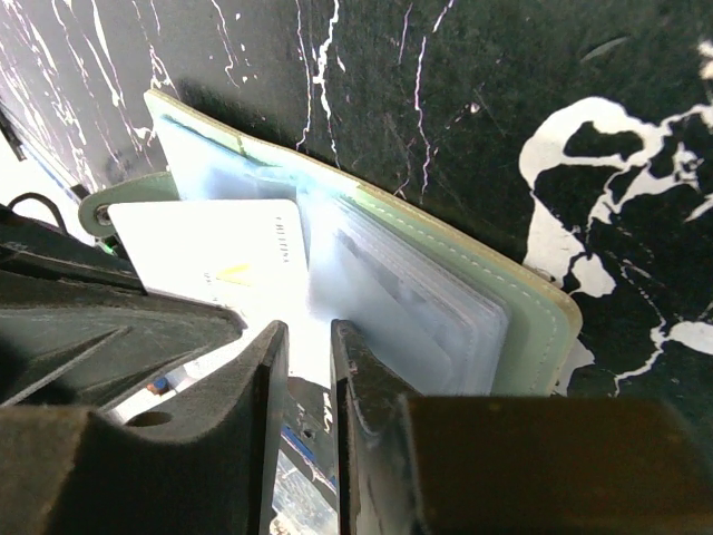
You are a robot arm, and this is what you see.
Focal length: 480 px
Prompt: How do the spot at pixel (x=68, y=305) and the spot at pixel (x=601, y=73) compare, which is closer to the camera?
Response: the spot at pixel (x=601, y=73)

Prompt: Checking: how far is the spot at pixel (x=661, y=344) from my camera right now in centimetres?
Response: 8.4 cm

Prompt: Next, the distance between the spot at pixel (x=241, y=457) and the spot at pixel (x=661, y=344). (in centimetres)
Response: 7.6 cm

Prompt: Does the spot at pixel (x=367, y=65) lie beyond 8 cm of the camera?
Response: yes

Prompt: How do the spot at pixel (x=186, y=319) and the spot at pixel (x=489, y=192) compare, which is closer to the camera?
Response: the spot at pixel (x=489, y=192)

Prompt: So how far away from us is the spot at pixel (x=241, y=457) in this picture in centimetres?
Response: 8.6 cm

